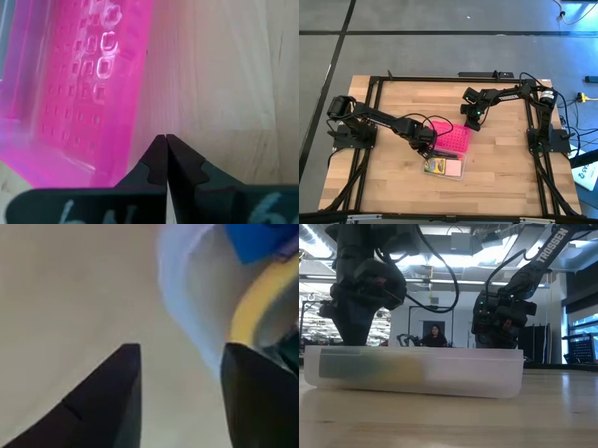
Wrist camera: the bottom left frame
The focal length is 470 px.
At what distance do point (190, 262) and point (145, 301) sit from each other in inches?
0.74

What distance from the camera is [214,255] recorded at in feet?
0.47

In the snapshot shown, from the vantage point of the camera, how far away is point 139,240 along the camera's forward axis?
0.452 feet

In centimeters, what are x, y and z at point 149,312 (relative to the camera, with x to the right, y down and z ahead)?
(0.0, -0.8, 14.9)

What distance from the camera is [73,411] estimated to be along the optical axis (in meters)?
0.07

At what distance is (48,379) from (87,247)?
4.5 cm

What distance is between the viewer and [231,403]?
0.09 metres

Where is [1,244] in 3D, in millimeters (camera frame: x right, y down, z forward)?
(-42, -26, 130)

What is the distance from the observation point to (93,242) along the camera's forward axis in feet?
0.44

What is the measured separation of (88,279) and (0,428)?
0.06 m

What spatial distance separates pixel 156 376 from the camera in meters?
0.16

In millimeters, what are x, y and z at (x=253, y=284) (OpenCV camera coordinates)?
(31, -16, 141)

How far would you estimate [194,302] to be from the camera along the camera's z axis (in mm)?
149

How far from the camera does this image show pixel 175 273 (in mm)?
141

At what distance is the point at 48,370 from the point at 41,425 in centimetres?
8.4

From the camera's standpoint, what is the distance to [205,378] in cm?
16.5

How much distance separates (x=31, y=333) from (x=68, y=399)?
71 mm
